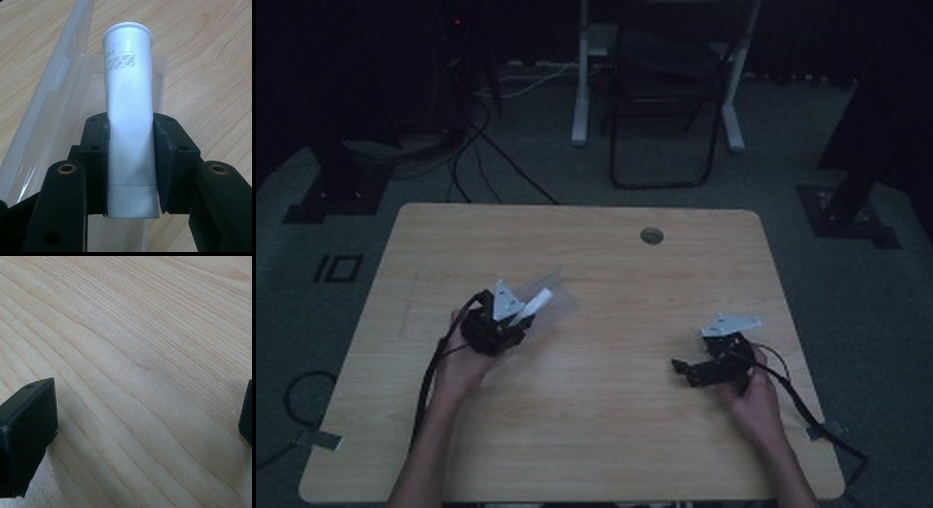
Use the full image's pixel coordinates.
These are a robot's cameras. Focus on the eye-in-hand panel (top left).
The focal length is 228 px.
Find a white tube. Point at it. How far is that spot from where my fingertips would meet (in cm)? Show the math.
Where the fingertips would meet: pixel (128, 139), depth ≈ 11.2 cm
White tube: pixel (127, 121), depth ≈ 9.5 cm
Ahead = object depth − fingertip depth = 9.5 − 11.2 = -1.7 cm
Right of the fingertips ≈ -0.2 cm
Down from the fingertips ≈ -0.8 cm
Total distance = √(ahead² + right² + down²) = √((-1.7)² + (-0.2)² + (-0.8)²) = 1.9 cm
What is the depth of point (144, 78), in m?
0.100
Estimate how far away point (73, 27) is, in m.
0.119
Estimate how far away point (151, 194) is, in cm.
8.7
